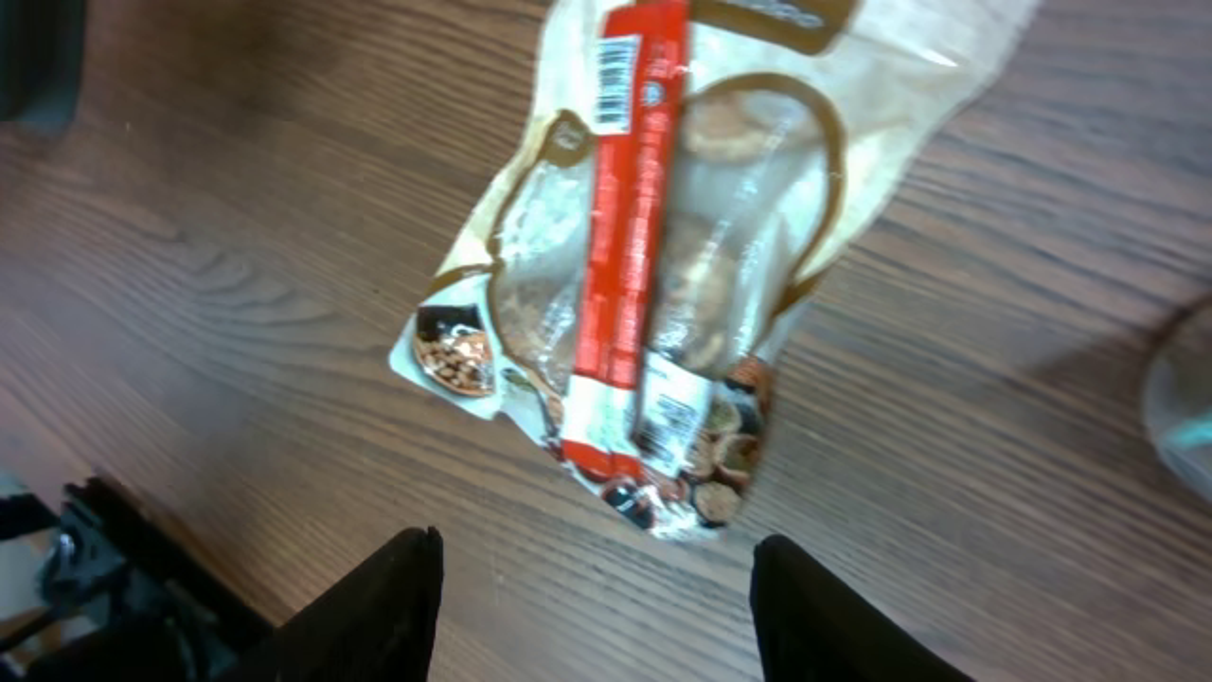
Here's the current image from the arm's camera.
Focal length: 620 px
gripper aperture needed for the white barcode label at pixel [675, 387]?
About 2.1 cm
